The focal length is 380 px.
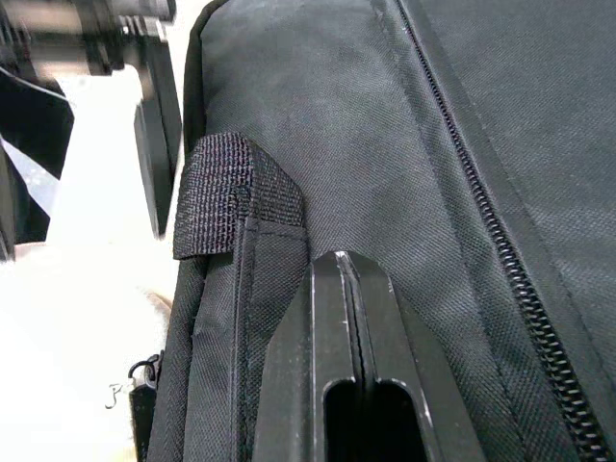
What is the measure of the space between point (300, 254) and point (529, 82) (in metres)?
0.094

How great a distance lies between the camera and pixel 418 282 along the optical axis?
9.4 cm

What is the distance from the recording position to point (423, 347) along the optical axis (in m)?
0.065

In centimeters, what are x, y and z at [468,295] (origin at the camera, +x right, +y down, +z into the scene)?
(3.7, 1.5, 8.8)

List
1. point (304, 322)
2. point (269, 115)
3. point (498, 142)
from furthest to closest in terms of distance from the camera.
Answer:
1. point (269, 115)
2. point (498, 142)
3. point (304, 322)

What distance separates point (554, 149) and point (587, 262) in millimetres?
36

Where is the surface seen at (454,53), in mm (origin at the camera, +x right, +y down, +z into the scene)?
(53, -64, 138)

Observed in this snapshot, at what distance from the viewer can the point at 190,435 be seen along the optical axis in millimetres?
88

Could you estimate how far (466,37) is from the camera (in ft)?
0.469

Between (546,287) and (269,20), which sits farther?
(269,20)

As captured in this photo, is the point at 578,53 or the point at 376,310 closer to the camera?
the point at 376,310

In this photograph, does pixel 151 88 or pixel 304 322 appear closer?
pixel 304 322

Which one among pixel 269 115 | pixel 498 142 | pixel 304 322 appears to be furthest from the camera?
pixel 269 115

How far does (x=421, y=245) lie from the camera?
0.328ft

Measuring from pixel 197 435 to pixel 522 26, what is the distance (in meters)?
0.169

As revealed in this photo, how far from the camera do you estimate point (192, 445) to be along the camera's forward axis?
0.086 metres

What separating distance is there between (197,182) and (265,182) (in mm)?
21

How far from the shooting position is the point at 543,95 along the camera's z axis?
0.119m

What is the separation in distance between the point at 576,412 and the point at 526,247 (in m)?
0.035

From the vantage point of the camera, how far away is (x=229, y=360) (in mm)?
92

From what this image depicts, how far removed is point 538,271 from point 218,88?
14.2 cm

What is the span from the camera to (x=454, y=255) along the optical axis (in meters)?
0.094

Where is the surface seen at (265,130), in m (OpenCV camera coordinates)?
(-0.017, -0.038, 0.145)
